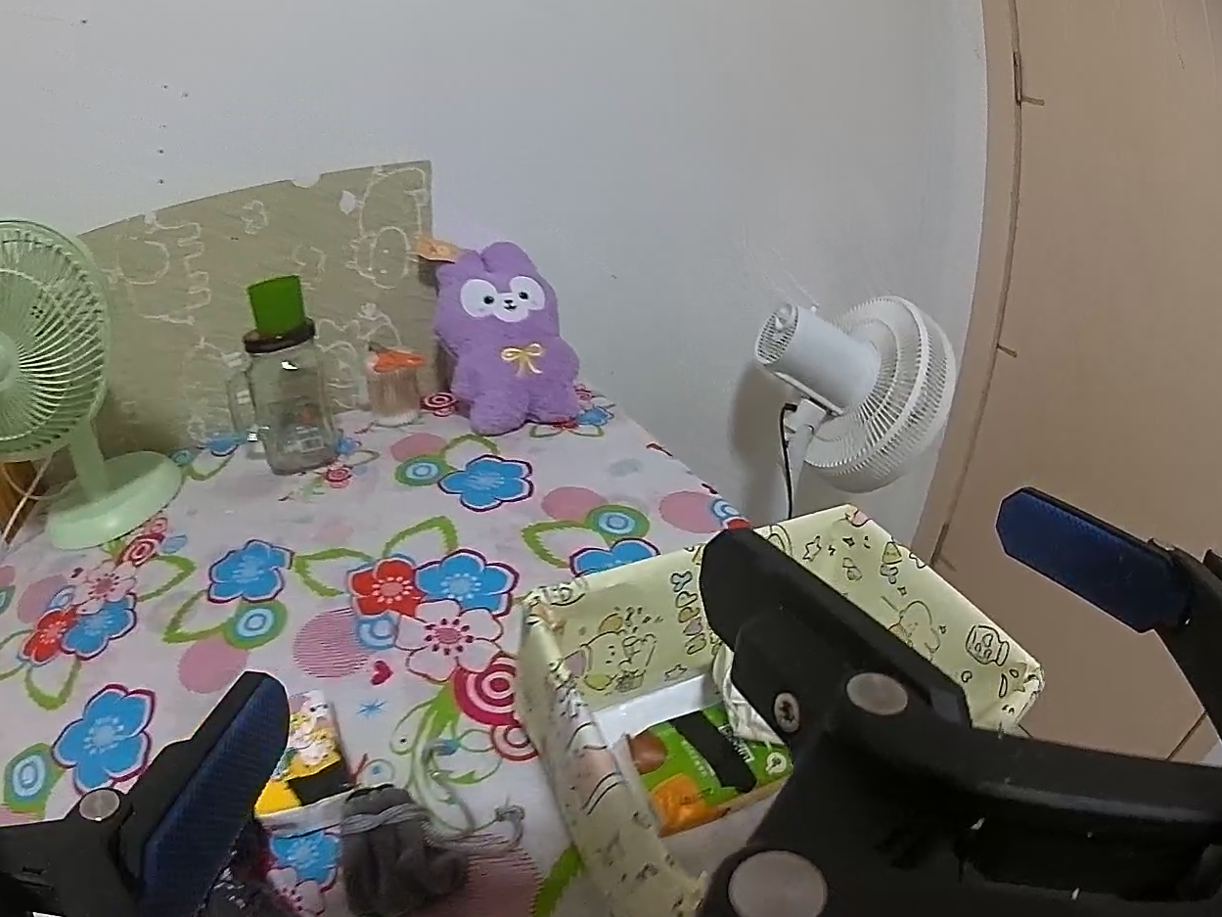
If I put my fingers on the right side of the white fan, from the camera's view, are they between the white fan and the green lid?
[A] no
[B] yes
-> [A] no
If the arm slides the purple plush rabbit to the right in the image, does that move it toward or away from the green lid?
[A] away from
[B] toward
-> [A] away from
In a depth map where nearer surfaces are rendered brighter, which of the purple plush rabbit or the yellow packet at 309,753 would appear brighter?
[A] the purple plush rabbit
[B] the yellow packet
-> [B] the yellow packet
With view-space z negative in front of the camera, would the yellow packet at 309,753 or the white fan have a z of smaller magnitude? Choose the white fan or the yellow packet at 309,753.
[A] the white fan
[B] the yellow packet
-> [B] the yellow packet
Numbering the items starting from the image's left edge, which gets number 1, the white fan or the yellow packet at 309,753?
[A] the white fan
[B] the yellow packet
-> [B] the yellow packet
